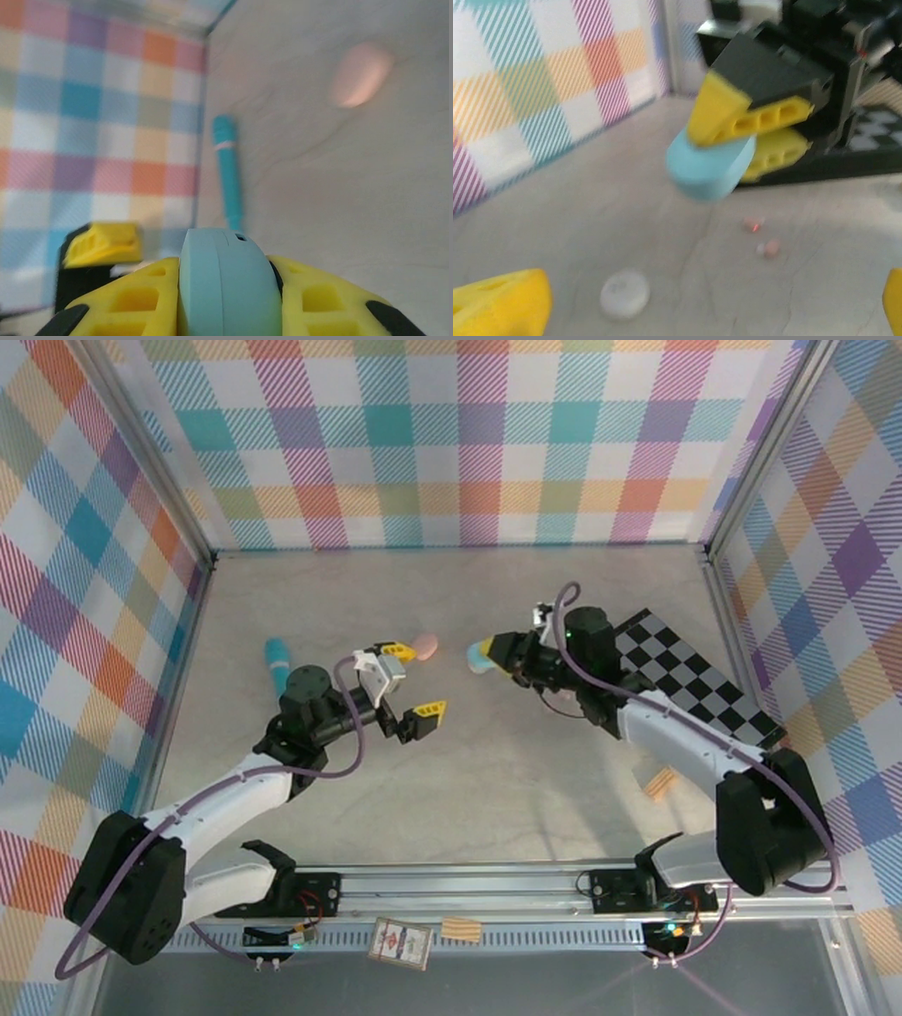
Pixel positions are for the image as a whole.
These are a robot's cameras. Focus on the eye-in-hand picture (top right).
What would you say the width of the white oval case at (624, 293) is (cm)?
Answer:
4.9
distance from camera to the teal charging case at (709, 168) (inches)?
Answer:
6.8
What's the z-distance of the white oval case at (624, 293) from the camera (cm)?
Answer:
32.6
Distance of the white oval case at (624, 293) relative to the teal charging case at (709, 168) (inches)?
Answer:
8.5
